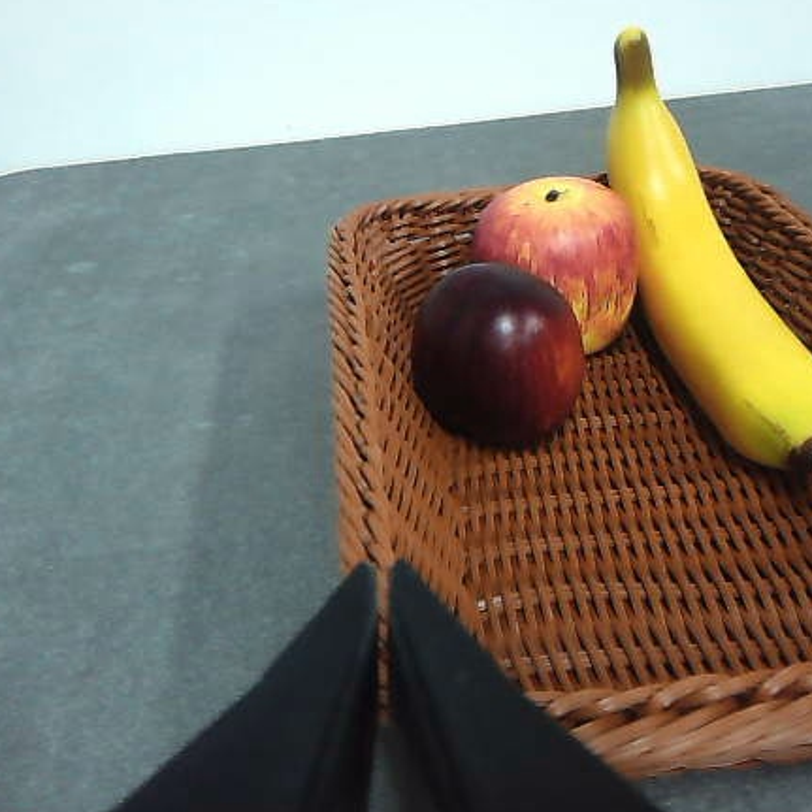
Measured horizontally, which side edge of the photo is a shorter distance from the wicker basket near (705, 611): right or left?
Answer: Right
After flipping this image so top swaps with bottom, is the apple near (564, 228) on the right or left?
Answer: Right
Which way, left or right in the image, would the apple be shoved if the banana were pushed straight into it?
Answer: Left
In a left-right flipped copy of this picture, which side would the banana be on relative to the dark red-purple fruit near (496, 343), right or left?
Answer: Left
